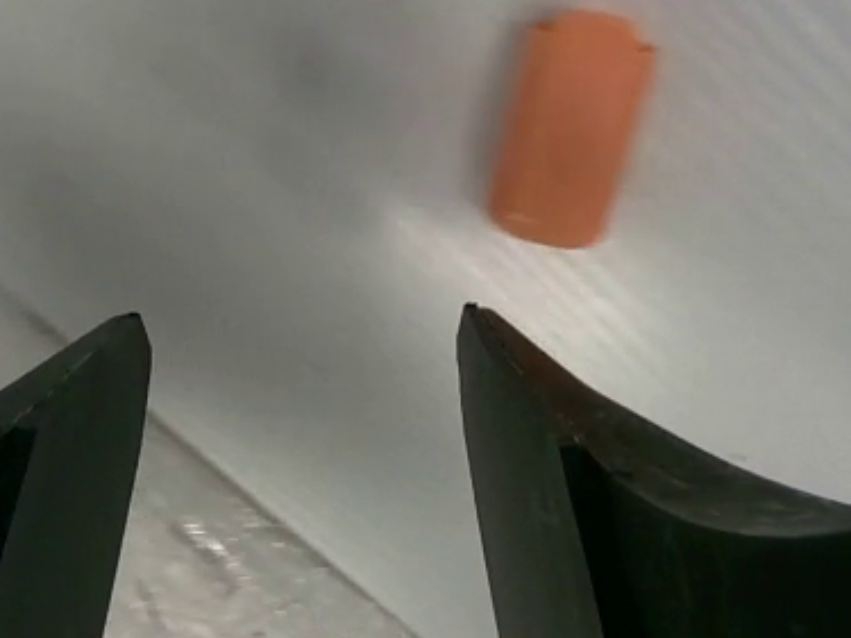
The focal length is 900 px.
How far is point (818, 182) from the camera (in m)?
0.16
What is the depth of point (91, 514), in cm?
11.4
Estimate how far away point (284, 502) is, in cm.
21.9
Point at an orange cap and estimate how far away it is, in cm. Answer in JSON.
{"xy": [584, 82], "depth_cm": 15.8}
